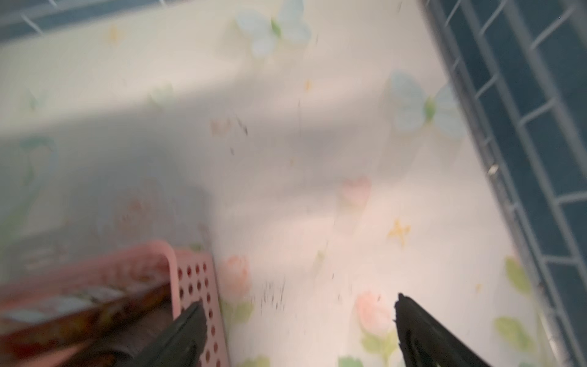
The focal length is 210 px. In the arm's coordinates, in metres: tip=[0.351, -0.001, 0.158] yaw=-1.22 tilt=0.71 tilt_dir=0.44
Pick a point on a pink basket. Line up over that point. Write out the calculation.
Pink basket: at (192, 278)
Where the gripper would land: (307, 269)
Gap right in the image ≈ -0.104 m
Gap up in the image ≈ -0.002 m
Image right, in the arm's axes = (cos(yaw), sin(yaw)) = (cos(-1.22), sin(-1.22)) = (0.344, -0.939)
Image up, in the arm's axes = (-sin(yaw), cos(yaw)) = (0.939, 0.344)
Move = gap right × image right + gap up × image up = -0.104 × (0.344, -0.939) + (-0.002) × (0.939, 0.344) = (-0.038, 0.097) m
Goal = tip + move = (0.351, -0.001) + (-0.038, 0.097) = (0.313, 0.096) m
Length of the move = √((-0.038)² + 0.097²) = 0.104 m
Lined up already (within 0.02 m)? 0.104 ≥ 0.02, so no
